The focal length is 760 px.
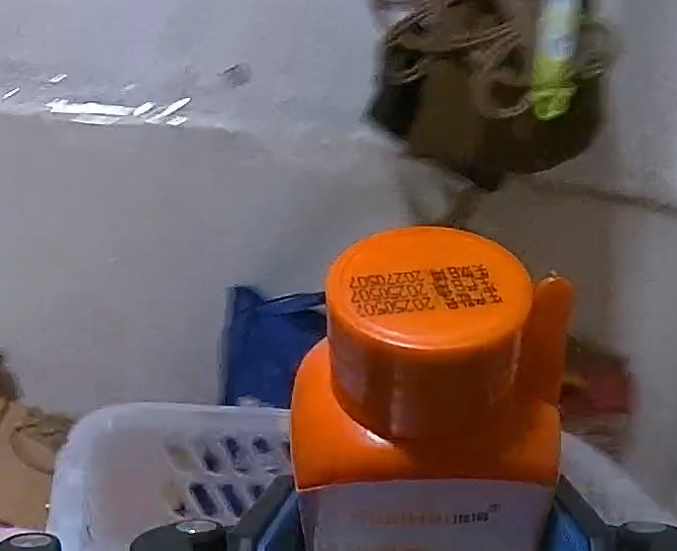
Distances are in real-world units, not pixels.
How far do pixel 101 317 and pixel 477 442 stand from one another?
3.155 feet

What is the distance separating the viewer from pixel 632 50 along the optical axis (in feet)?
3.285

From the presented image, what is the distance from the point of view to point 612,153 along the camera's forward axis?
1.033 metres

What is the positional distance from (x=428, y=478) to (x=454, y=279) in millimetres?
31

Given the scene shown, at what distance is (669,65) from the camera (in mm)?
1010

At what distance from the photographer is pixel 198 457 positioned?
36.7cm

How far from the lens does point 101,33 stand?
3.037 ft

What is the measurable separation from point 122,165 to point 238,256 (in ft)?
0.657

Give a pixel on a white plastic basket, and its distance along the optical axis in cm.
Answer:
(147,463), 35.4 cm

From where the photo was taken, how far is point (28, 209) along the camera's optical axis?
37.84 inches

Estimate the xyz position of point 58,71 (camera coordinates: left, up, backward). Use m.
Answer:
(0.375, 0.272, -0.928)

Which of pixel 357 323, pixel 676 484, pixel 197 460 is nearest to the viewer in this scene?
pixel 357 323

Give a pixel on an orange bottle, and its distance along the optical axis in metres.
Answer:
[426, 444], 0.110 metres

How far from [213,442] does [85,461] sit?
0.261 ft

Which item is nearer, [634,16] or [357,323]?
[357,323]

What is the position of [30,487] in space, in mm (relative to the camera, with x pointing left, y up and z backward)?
(420, -277, -928)

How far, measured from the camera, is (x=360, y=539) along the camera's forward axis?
0.399 ft

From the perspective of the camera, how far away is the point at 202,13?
3.069ft

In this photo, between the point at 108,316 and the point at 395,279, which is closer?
the point at 395,279

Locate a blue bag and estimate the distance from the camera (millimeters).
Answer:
[256,343], 947 millimeters
